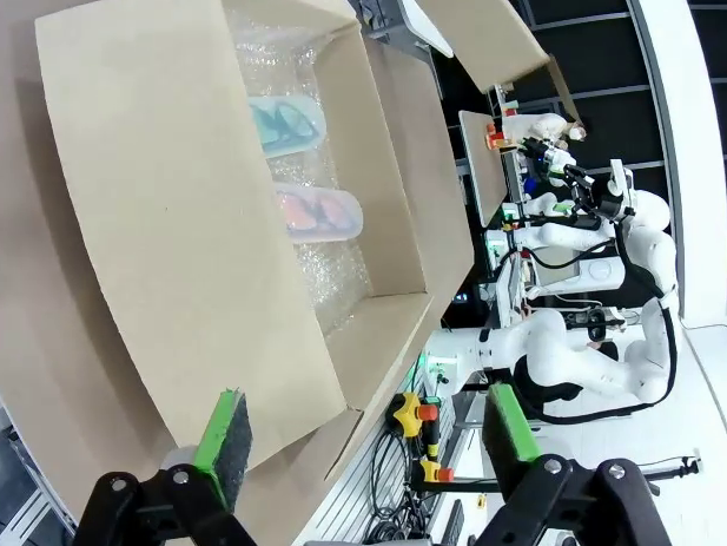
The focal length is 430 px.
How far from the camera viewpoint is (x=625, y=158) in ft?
13.388

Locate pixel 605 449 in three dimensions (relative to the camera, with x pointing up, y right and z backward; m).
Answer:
(-1.420, 1.957, -2.867)

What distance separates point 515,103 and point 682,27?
2208mm

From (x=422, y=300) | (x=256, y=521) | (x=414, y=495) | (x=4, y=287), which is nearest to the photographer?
(x=4, y=287)

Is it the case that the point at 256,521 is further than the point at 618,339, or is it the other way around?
the point at 618,339

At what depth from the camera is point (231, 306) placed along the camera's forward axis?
0.831ft

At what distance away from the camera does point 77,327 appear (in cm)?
23.7

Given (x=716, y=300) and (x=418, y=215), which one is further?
(x=716, y=300)

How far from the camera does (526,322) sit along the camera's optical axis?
114.7 cm

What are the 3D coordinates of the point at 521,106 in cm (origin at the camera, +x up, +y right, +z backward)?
(187.8, 178.0, -436.0)

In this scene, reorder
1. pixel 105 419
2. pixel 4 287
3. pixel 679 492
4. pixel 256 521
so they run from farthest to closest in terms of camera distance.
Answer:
pixel 679 492
pixel 256 521
pixel 105 419
pixel 4 287

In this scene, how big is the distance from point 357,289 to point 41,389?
393 millimetres

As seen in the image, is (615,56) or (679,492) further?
(615,56)

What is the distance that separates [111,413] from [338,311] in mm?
307

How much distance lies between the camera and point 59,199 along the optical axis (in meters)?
0.231

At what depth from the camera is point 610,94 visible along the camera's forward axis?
385.6 cm

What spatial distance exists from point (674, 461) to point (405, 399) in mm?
647

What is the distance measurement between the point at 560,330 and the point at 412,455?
0.524 metres

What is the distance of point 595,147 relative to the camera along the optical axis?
164.83 inches

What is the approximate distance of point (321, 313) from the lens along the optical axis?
490 mm

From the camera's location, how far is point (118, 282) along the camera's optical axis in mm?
199

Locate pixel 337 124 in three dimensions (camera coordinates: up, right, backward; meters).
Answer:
(0.175, -0.030, -0.483)

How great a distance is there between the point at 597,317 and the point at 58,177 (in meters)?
2.336
